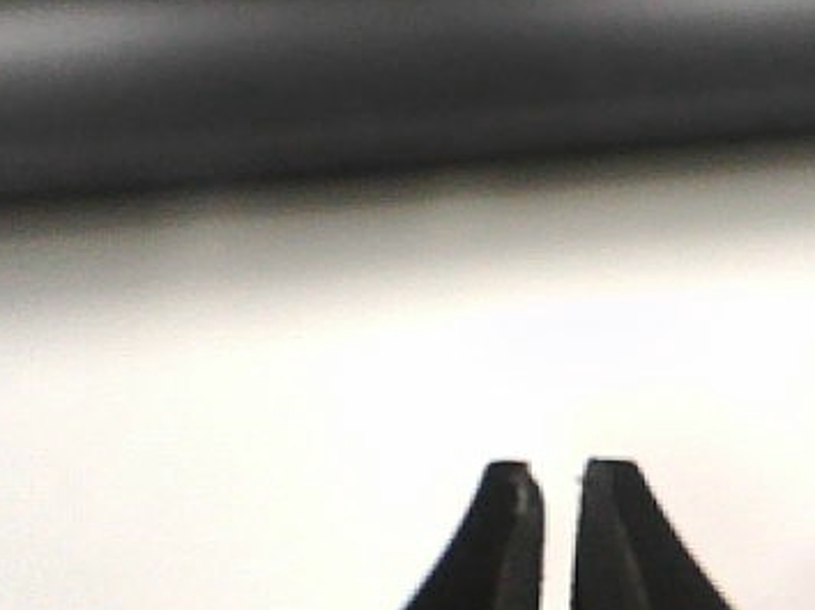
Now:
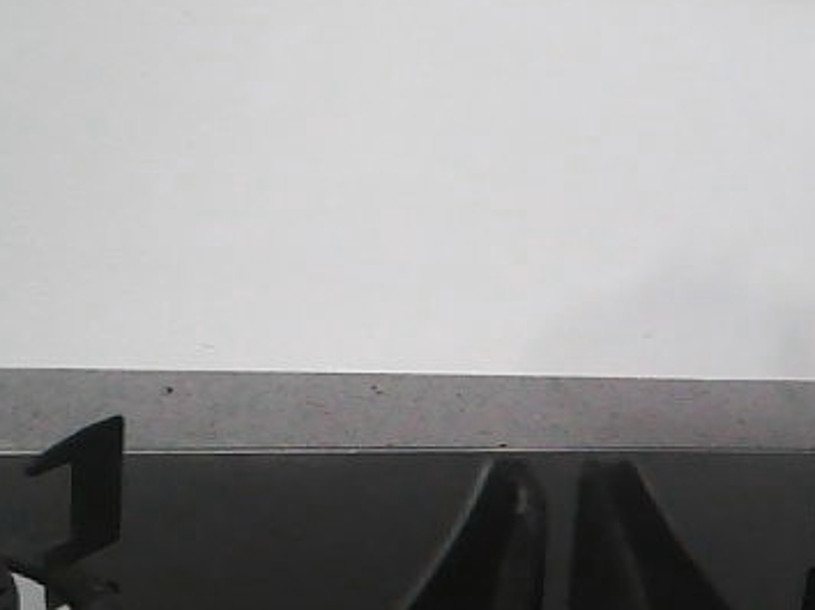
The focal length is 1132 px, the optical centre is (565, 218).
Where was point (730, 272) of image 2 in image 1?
out of view
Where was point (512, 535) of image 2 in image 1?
on the gripper
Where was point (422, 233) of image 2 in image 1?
hidden
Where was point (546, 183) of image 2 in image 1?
[689, 501]
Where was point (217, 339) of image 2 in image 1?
out of view
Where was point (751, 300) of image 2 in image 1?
out of view
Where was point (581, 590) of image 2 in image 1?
on the gripper
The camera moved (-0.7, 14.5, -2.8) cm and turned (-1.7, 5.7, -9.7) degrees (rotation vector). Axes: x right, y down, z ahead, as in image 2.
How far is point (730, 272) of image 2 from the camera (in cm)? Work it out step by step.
Same point in image 1: out of view, so can't triangulate
Depth by eye ≈ 64.1 cm
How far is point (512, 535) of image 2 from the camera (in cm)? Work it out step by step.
Same point in image 1: it moves with the camera, so can't triangulate
Depth by eye ≈ 9.2 cm
